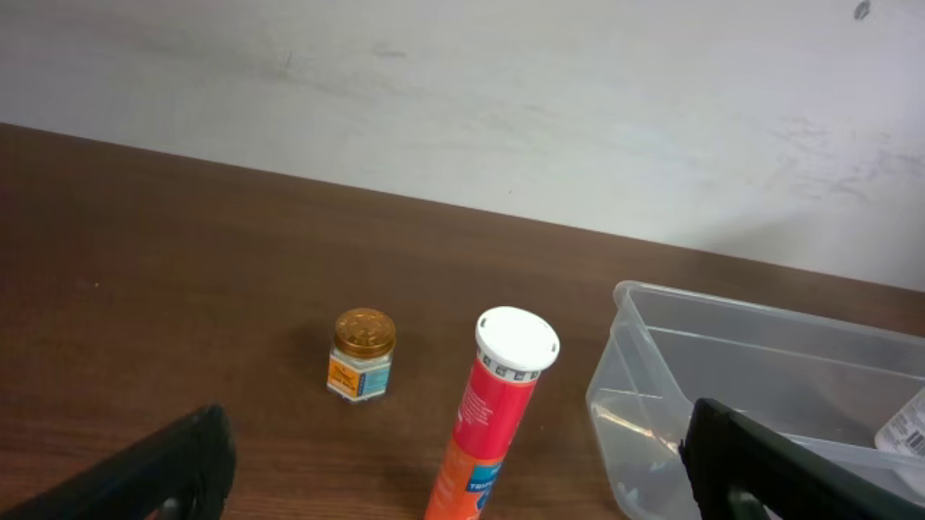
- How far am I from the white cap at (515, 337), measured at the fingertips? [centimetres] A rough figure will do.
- approximately 9 centimetres
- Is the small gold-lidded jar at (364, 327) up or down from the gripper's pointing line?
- down
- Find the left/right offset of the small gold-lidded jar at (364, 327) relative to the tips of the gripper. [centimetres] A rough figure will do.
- left: 6 centimetres
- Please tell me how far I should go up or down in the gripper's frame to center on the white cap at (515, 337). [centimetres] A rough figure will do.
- down: 3 centimetres
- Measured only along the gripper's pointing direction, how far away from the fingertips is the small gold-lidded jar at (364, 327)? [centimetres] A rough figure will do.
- approximately 18 centimetres
